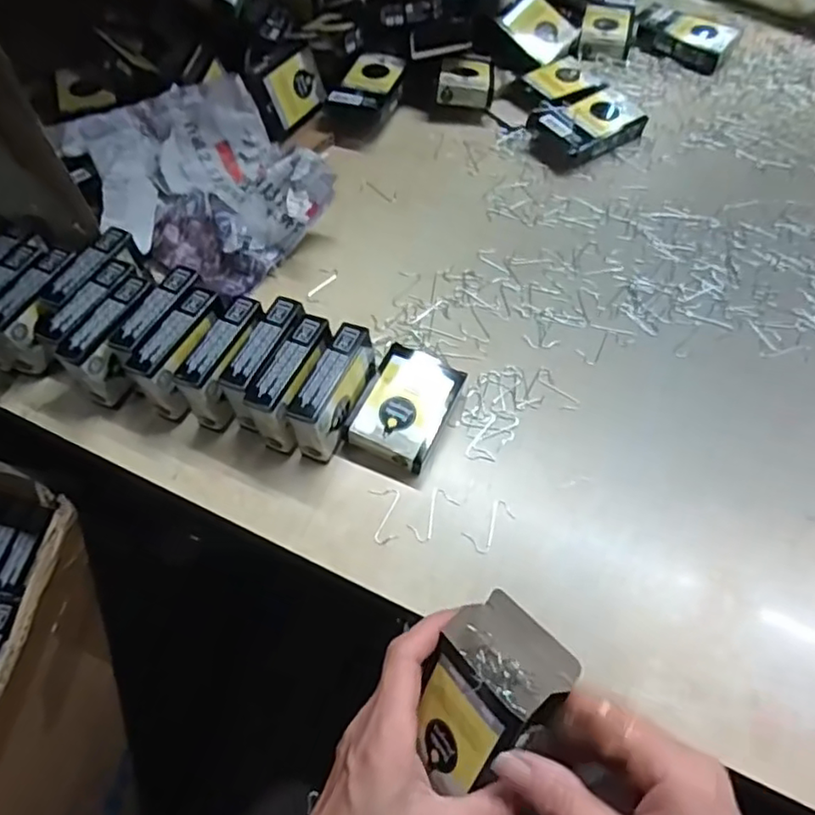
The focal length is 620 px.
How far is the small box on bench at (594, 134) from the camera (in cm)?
56.2
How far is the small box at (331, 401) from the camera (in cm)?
39.3
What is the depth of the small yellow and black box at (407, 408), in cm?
41.0
